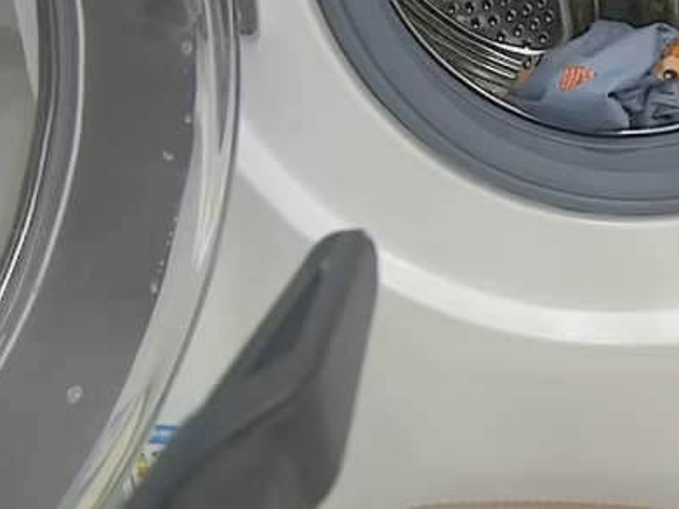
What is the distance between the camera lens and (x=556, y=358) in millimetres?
481

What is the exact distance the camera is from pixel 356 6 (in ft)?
1.26

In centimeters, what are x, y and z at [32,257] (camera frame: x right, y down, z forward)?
(-9.7, -0.1, 31.0)

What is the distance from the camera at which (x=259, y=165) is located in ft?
1.45

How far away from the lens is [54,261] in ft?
1.03

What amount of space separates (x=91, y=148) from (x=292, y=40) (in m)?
0.13

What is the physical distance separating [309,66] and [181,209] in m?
0.16

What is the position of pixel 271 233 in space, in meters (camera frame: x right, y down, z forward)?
(-0.033, -0.012, 0.456)

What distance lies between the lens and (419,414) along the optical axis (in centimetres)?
52.6

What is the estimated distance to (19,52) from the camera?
27.4 centimetres

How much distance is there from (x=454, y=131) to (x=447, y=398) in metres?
0.17

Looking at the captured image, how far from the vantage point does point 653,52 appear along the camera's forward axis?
45.0 centimetres

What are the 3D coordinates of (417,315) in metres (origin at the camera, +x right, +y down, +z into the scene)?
(0.043, 0.033, 0.478)

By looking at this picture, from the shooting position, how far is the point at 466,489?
55.8 cm

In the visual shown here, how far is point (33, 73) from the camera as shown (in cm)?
28.3

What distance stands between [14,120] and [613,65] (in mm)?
306
